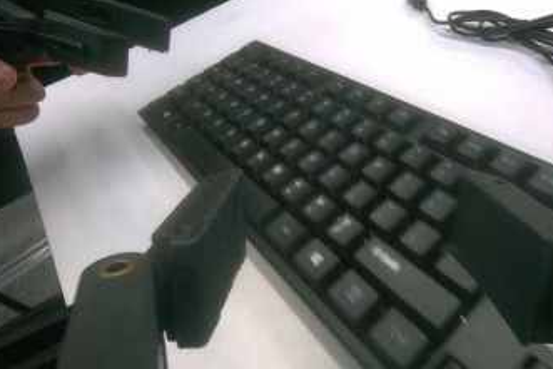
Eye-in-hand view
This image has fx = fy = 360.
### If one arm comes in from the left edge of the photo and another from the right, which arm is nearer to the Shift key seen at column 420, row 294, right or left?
Right

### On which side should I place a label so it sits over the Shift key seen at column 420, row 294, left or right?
Right

